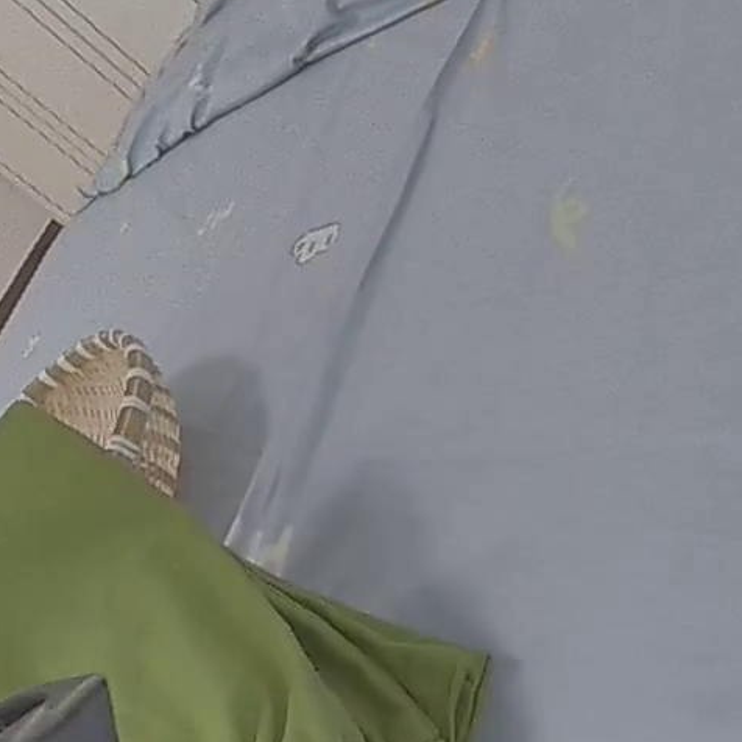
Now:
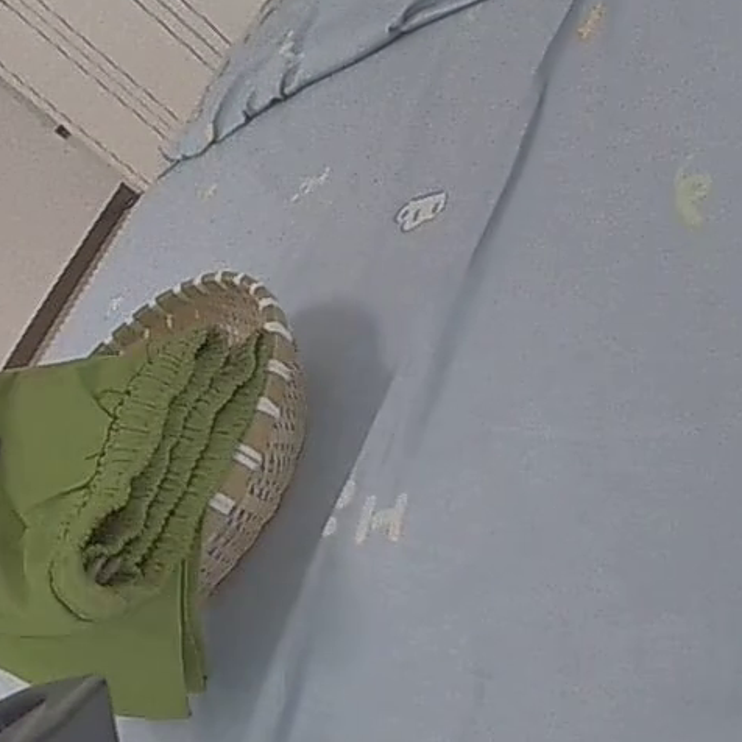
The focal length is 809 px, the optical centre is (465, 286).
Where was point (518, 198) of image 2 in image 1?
[405, 228]
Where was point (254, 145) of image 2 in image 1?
[166, 180]
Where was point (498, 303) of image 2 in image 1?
[382, 334]
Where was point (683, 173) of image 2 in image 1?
[561, 197]
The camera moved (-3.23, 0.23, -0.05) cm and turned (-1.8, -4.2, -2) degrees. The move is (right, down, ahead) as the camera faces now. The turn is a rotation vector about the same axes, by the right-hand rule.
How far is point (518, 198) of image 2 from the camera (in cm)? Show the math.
Match in image 1: (405, 228)
Lens distortion: small
Without the rotation = (405, 228) rotated by (1.8, 4.2, 2) degrees = (467, 202)
Shift in x = 467 - 518 = -51 px
Pixels from centre = 467 - 465 = 2 px
Depth = (focal length * move right - pixels from centre * move ahead) / shift = (809 * (-3.23) - 2 * (-0.05)) / (-51) = (-2613.07 - (-0.1)) / (-51) = -2612.97 / (-51) = 51.2 cm
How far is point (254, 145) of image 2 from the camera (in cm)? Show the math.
Match in image 1: (166, 180)
Lens distortion: too large to triangulate
Depth by eye ≈ 100.2 cm
